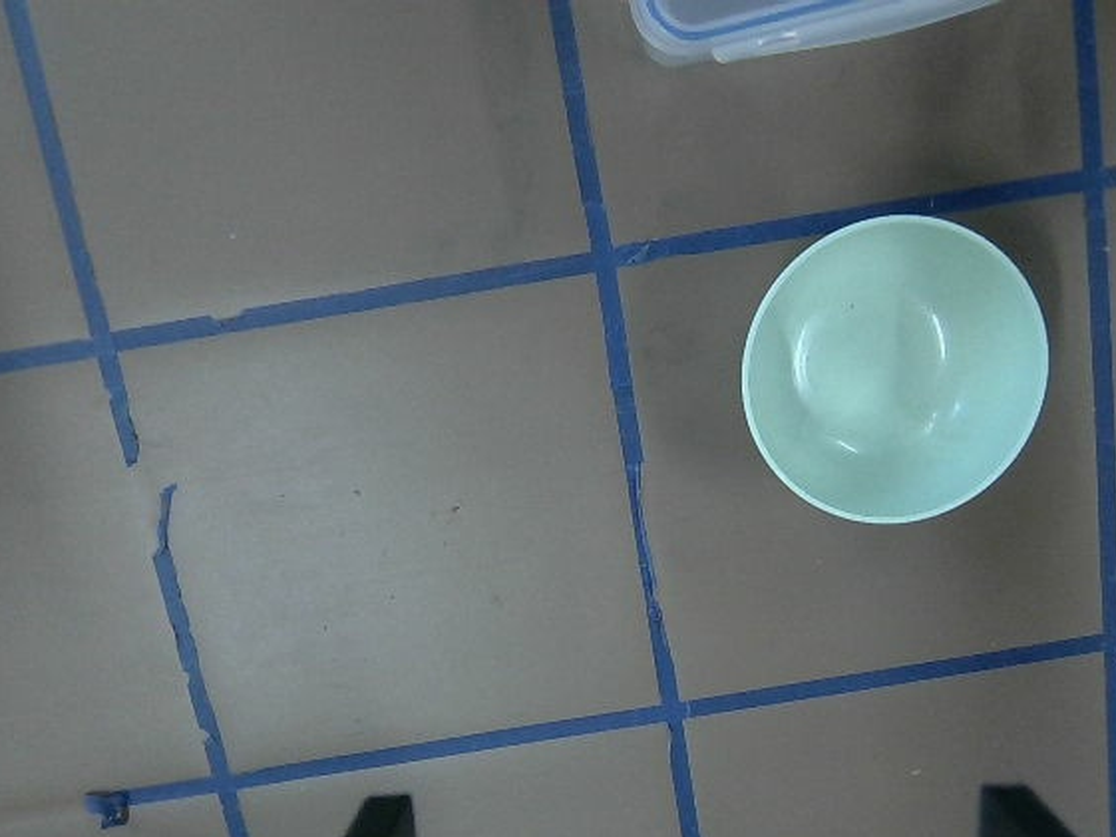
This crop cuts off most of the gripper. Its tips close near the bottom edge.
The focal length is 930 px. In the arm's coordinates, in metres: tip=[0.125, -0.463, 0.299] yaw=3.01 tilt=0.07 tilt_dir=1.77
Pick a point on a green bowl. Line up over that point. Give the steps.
Green bowl: pixel (894, 358)
Going straight down, the gripper lands at: (633, 483)
Offset right in the picture ≈ 0.129 m
Offset up in the picture ≈ 0.060 m
Picture right, in the arm's axes = (cos(yaw), sin(yaw)) = (cos(3.01), sin(3.01)) = (-0.991, 0.131)
Picture up, in the arm's axes = (-sin(yaw), cos(yaw)) = (-0.131, -0.991)
Move = offset right × picture right + offset up × picture up = 0.129 × (-0.991, 0.131) + 0.060 × (-0.131, -0.991) = (-0.136, -0.043) m
New position = tip + move = (0.125, -0.463) + (-0.136, -0.043) = (-0.011, -0.506) m
Distance to move = √((-0.136)² + (-0.043)²) = 0.143 m
Lined up before the move (within 0.02 m)? 0.143 ≥ 0.02, so no
